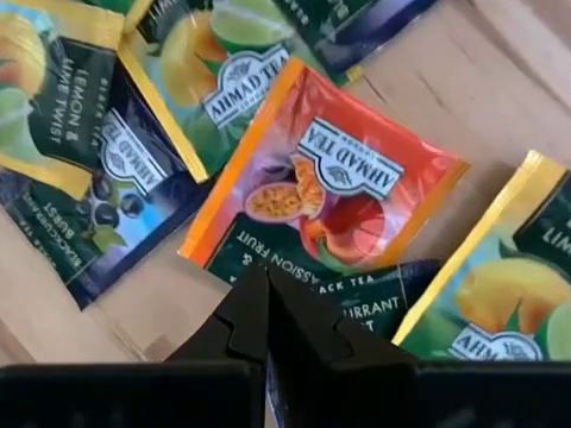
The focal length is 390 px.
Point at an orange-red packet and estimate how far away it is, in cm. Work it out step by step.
Position in the image: (334, 184)
Endpoints: (235, 154), (400, 255)
Size in the image = √((400 - 235)² + (255 - 154)²) = 193 px
Actual size ≈ 6.5 cm
Depth = focal length · actual size / size in the image = 390 · 6.5 / 193 = 13.1 cm
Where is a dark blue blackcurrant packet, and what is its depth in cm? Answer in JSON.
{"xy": [93, 233], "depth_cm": 14.9}
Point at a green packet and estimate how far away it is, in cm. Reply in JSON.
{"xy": [209, 48], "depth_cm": 13.0}
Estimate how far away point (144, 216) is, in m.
0.144
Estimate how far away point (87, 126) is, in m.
0.138
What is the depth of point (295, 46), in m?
0.124
